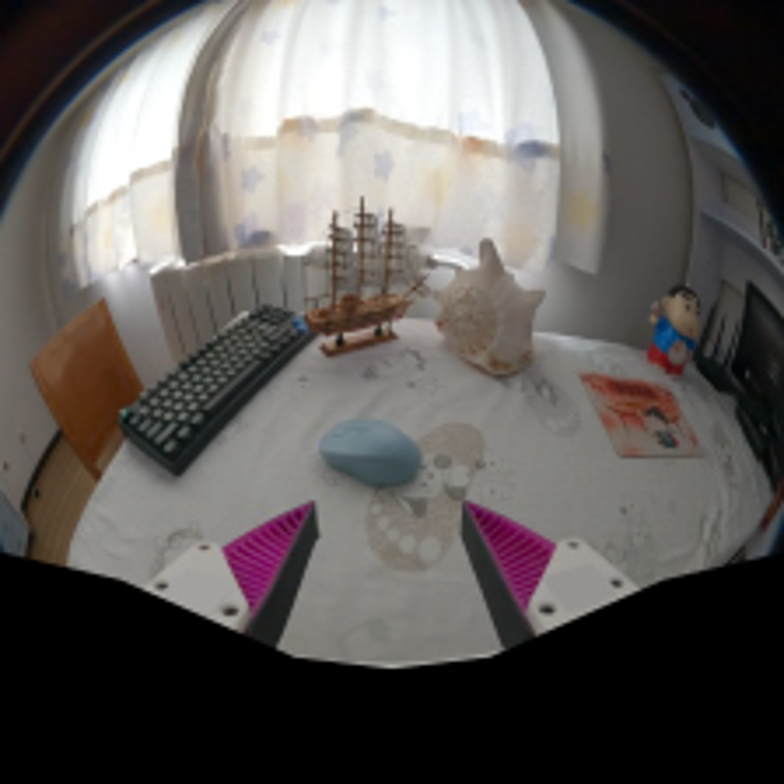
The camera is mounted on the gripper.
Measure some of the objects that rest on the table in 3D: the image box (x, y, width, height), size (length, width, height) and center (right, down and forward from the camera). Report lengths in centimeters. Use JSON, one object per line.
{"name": "blue computer mouse", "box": [318, 420, 102, 66], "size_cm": [9.2, 5.2, 3.3], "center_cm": [-2.0, 6.0, 29.2]}

